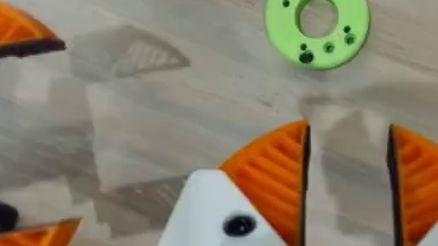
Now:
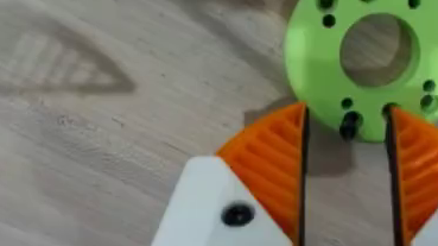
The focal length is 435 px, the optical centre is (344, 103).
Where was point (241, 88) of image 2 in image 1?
[247, 54]
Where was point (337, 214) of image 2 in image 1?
[313, 122]
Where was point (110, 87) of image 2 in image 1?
[177, 64]
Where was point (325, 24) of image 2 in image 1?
[284, 5]
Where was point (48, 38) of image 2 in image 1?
[143, 43]
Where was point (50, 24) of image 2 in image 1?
[144, 35]
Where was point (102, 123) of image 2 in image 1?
[174, 86]
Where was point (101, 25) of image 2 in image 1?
[170, 31]
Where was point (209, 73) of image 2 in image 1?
[229, 48]
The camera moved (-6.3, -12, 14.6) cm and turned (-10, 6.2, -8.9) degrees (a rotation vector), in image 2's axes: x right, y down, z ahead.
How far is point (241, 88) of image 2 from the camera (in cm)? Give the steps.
Same point in image 1: (247, 54)
Lens distortion: small
Corrected for the turn = (247, 54) rotated by (10, -6.2, 8.9) degrees = (207, -47)
Disparity in y = -47 - 88 = -135 px
Pixels from centre = -47 - 103 = -150 px
Depth = (focal length × move down - pixels from centre × move ahead) / disparity = (435 × (-12) - (-150) × 14.6) / (-135) = (-5220 - (-2190)) / (-135) = -3030 / (-135) = 22.4 cm
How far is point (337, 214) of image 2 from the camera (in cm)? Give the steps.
Same point in image 1: (313, 122)
Lens distortion: small
Corrected for the turn = (313, 122) rotated by (10, -6.2, 8.9) degrees = (268, 37)
Disparity in y = 37 - 214 = -177 px
Pixels from centre = 37 - 103 = -66 px
Depth = (focal length × move down - pixels from centre × move ahead) / disparity = (435 × (-12) - (-66) × 14.6) / (-177) = (-5220 - (-963.6)) / (-177) = -4256.4 / (-177) = 24.0 cm
